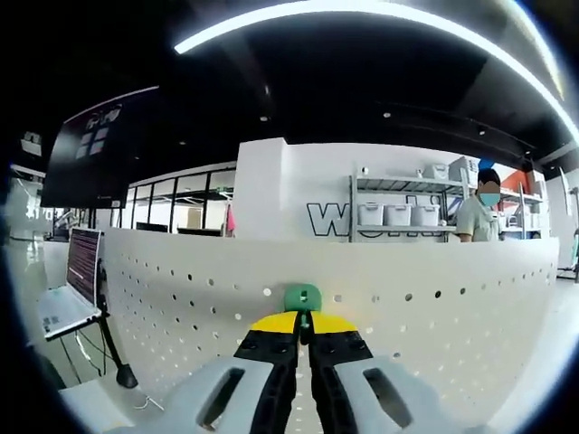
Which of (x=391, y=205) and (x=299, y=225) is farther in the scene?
(x=299, y=225)

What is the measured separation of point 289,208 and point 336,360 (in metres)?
2.657

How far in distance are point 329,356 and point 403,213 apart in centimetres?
213.2

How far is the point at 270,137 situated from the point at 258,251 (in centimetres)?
301.1

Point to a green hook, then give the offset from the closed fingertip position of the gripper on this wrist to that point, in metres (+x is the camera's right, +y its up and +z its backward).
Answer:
(302, 297), offset (-0.009, 0.005, 0.006)

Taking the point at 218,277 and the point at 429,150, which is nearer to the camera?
the point at 218,277

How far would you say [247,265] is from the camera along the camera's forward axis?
0.135m

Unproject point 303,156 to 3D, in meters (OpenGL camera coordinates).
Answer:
(0.063, 0.980, -2.747)

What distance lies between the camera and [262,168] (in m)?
2.634

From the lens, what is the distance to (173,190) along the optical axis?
12.504 ft

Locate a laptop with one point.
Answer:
(67, 288)

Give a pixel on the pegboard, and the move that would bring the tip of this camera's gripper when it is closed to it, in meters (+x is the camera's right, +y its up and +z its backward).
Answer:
(434, 306), offset (0.089, -0.008, 0.022)

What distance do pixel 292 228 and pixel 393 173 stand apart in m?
1.629

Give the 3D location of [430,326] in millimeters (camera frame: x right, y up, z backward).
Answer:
(100, -80, -105)

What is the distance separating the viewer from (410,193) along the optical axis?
7.976ft

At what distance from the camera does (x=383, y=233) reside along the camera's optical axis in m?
2.357

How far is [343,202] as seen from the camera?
2.547 metres

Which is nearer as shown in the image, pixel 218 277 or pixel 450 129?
pixel 218 277

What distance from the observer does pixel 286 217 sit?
2688mm

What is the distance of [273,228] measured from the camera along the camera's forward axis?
2.501m
